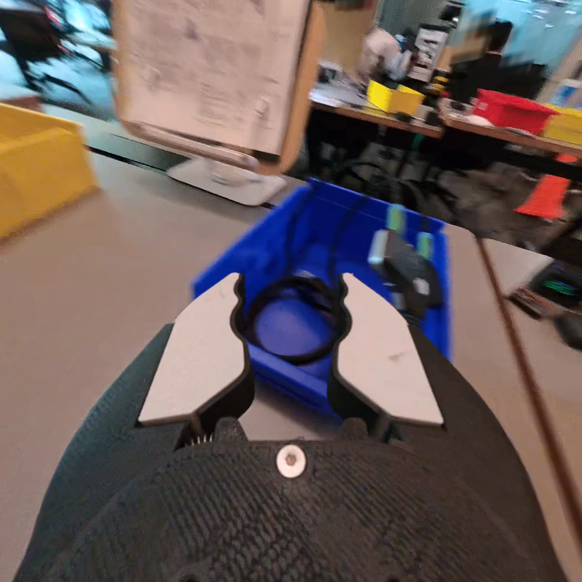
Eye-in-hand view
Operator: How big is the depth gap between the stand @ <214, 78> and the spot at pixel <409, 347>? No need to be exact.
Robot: That's about 31 centimetres.
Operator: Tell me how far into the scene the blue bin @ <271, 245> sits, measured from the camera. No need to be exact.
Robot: The blue bin @ <271, 245> sits about 32 centimetres away.
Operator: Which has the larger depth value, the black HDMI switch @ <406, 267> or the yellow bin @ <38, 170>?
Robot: the yellow bin
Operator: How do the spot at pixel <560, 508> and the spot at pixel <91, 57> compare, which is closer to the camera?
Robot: The spot at pixel <560, 508>, it seems.
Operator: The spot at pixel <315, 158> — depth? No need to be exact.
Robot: Roughly 201 centimetres from the viewpoint.
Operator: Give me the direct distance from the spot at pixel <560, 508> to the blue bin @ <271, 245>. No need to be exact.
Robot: roughly 39 centimetres
